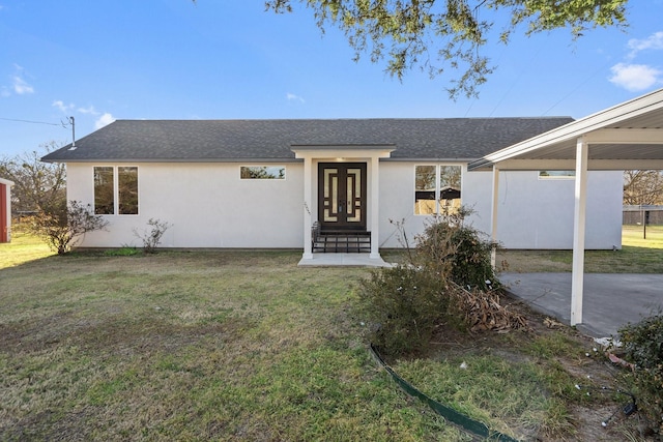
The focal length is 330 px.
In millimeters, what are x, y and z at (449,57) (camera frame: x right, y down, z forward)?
(2147, -2989, 6055)

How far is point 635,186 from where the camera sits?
2436 centimetres

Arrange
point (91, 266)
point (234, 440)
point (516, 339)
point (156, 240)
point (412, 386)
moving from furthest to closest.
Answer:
1. point (156, 240)
2. point (91, 266)
3. point (516, 339)
4. point (412, 386)
5. point (234, 440)

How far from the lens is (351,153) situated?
848 cm

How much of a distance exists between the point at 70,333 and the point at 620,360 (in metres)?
5.55

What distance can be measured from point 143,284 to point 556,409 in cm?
655

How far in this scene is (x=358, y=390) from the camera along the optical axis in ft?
8.67

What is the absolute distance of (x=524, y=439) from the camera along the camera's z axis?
2033 mm

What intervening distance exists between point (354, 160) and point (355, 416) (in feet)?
31.1

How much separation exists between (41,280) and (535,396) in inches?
330

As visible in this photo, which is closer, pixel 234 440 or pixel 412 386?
pixel 234 440

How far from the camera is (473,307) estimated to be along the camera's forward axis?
4008 mm

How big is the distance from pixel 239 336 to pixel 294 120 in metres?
11.4

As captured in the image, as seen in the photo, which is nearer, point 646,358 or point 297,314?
point 646,358

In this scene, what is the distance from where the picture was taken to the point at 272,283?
638 cm

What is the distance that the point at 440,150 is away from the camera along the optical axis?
10.9m

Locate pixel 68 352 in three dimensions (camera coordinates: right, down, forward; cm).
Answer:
(-266, 133, 336)

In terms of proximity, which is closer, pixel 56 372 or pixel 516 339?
pixel 56 372

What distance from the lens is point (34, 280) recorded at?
6609mm

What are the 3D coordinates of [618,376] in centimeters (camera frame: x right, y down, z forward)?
(229, 124, 264)

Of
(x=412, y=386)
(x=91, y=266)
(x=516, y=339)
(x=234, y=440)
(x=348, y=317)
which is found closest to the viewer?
(x=234, y=440)

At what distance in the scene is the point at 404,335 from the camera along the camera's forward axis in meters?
3.14

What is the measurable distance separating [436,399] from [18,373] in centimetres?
362
